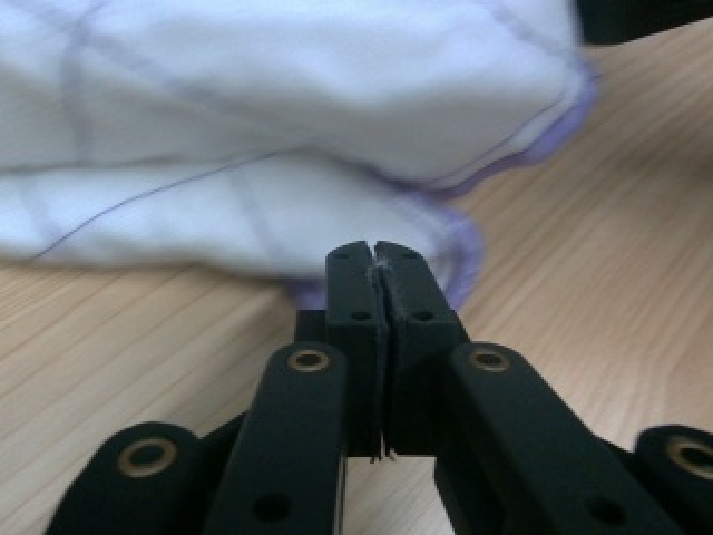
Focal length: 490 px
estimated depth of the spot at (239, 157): 4.7 inches.
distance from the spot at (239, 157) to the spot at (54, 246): 2.0 inches.
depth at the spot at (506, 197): 6.3 inches.
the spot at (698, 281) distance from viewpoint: 6.1 inches.
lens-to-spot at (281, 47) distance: 3.9 inches.
